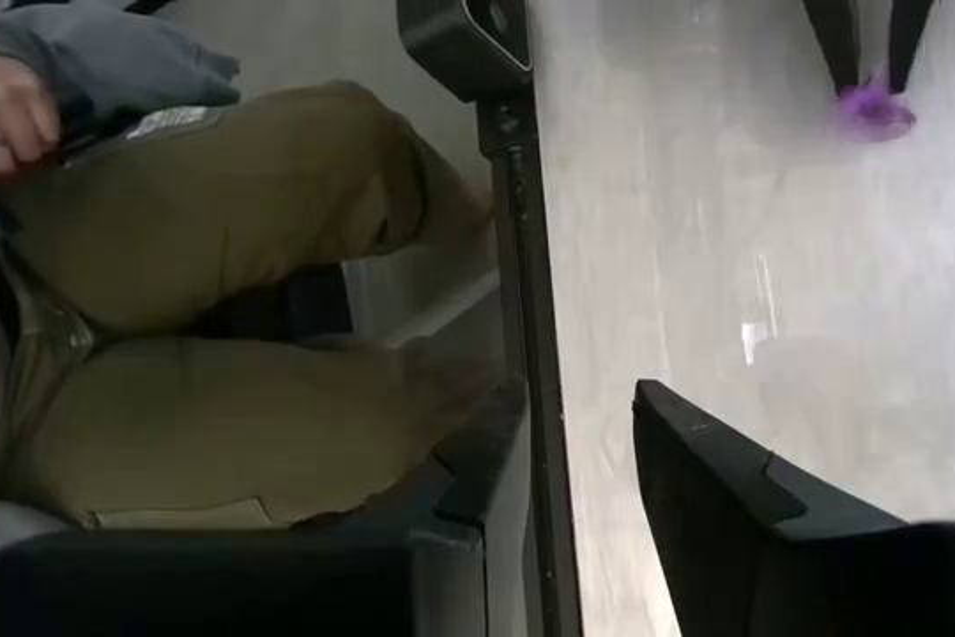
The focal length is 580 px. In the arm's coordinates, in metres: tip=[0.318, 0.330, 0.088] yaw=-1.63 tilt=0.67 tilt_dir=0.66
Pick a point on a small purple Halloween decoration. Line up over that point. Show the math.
Small purple Halloween decoration: pixel (879, 121)
Going straight down, the gripper lands at: (693, 403)
Gap right in the picture ≈ 0.056 m
Gap up in the picture ≈ 0.081 m
Picture right, in the arm's axes = (cos(yaw), sin(yaw)) = (cos(-1.63), sin(-1.63)) = (-0.059, -0.998)
Picture up, in the arm's axes = (-sin(yaw), cos(yaw)) = (0.998, -0.059)
Move = gap right × picture right + gap up × picture up = 0.056 × (-0.059, -0.998) + 0.081 × (0.998, -0.059) = (0.078, -0.061) m
Goal = tip + move = (0.318, 0.330) + (0.078, -0.061) = (0.396, 0.269) m
Length of the move = √(0.078² + (-0.061)²) = 0.099 m
Lined up to begin with (within 0.02 m)? 0.099 ≥ 0.02, so no
